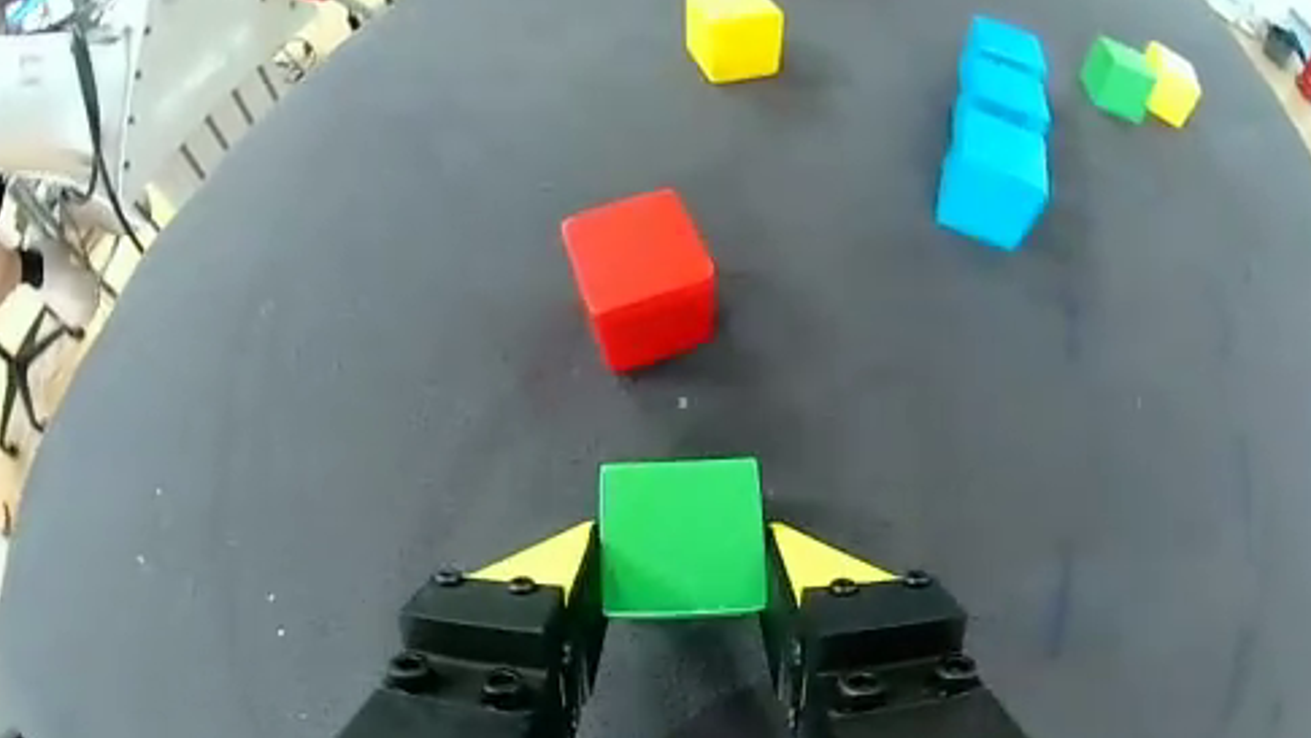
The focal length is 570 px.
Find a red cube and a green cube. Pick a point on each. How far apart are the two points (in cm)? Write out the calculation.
Red cube: at (636, 250), depth ≈ 13.1 cm
Green cube: at (677, 520), depth ≈ 9.3 cm
Gap in the image plane ≈ 5.1 cm
Depth gap = 13.1 − 9.3 = 3.8 cm
Straight-line distance = √(gap in the image plane² + depth gap²) = √(5.1² + 3.8²) = 6.4 cm
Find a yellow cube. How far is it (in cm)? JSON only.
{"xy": [731, 20], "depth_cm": 19.5}
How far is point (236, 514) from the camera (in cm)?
12.1
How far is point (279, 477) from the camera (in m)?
0.129
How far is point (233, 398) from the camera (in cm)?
14.1
